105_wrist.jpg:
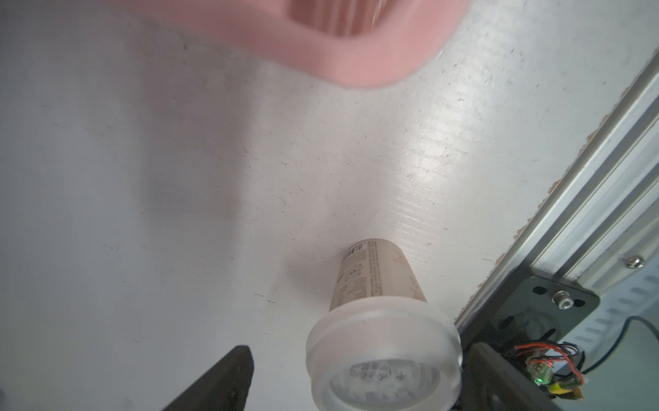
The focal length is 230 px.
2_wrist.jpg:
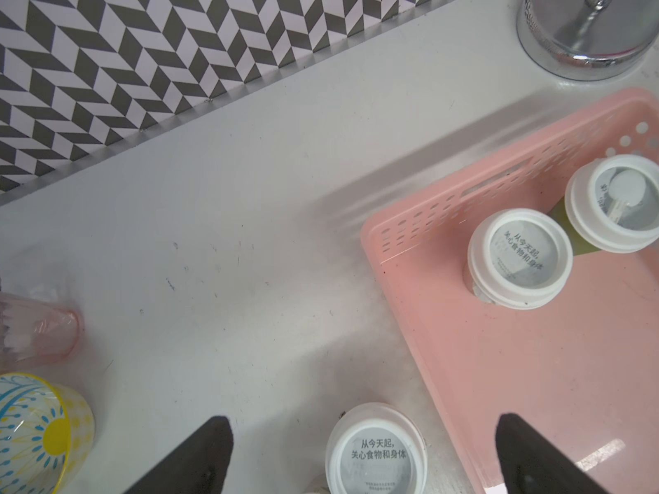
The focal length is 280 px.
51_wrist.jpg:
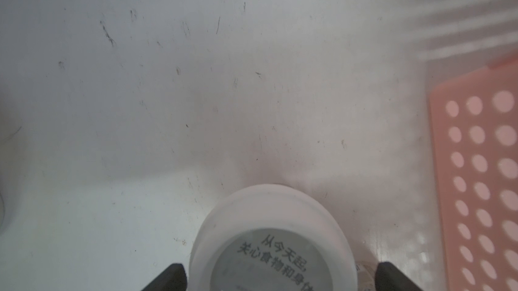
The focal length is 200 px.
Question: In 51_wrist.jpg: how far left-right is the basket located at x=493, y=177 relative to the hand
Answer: 4.6 in to the right

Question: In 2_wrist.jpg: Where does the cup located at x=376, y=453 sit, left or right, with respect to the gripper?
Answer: right

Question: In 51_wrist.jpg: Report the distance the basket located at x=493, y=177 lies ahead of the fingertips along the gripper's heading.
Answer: around 1.0 in

